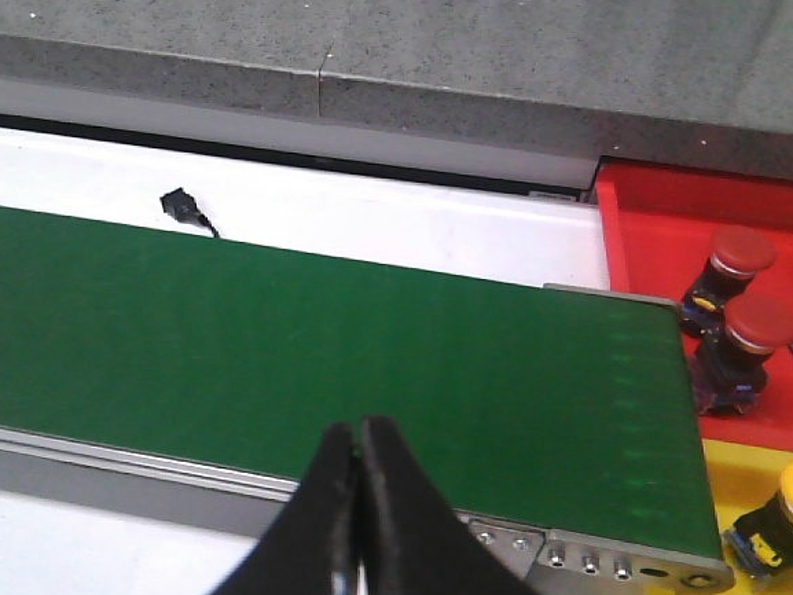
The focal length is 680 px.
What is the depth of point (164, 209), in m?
0.543
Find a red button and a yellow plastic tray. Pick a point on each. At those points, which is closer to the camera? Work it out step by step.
Red button: at (740, 248), depth ≈ 41.5 cm
Yellow plastic tray: at (744, 472), depth ≈ 36.8 cm
Compare the depths: 36.8 < 41.5
Closer to the camera: yellow plastic tray
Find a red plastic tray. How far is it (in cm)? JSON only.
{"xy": [661, 210], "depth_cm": 54.6}
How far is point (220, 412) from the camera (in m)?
0.332
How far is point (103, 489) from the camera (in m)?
0.349
